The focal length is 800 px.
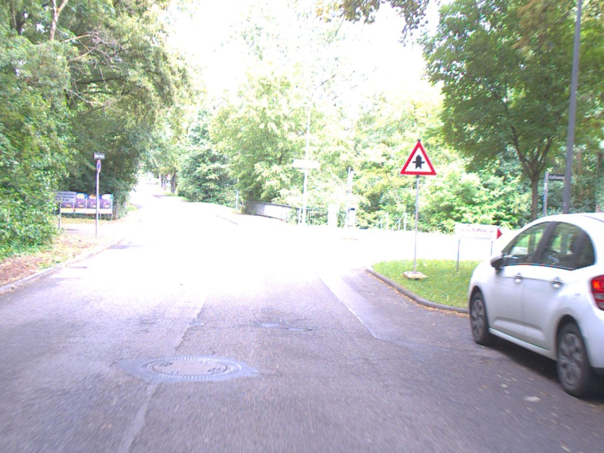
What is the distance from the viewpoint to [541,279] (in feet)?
25.0

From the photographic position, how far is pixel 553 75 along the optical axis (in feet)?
66.7

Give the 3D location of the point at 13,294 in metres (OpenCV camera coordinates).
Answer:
(-4.72, 1.05, 13.07)

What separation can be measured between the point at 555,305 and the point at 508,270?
1289 millimetres

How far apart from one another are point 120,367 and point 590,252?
432cm

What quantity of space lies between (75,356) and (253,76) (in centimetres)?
5186

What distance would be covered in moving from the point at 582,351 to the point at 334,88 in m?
61.9

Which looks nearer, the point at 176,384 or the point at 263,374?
the point at 176,384

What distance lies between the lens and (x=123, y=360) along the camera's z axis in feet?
25.3

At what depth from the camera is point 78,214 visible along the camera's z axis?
1690 inches

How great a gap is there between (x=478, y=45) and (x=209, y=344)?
1471 cm

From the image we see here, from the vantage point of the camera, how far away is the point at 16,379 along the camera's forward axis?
679 cm

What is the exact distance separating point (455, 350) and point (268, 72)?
49.3 m

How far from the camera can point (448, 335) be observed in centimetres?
982

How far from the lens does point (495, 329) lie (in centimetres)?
892

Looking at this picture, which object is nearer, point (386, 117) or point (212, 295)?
point (212, 295)

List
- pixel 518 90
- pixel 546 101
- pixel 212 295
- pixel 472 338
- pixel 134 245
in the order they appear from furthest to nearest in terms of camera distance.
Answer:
pixel 134 245, pixel 518 90, pixel 546 101, pixel 212 295, pixel 472 338

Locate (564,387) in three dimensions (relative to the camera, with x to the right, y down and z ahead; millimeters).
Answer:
(2319, 1354, 7106)

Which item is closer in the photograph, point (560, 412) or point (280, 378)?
point (560, 412)

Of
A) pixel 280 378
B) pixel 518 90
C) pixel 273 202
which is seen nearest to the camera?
pixel 280 378

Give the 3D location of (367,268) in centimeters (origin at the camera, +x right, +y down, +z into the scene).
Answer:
(167, 103, 2061)

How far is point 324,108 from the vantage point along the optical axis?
59.0 meters

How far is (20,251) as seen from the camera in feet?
64.9
